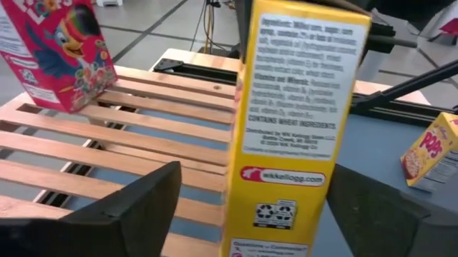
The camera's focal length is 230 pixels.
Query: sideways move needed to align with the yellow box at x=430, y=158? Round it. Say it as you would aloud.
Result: right thirteen inches
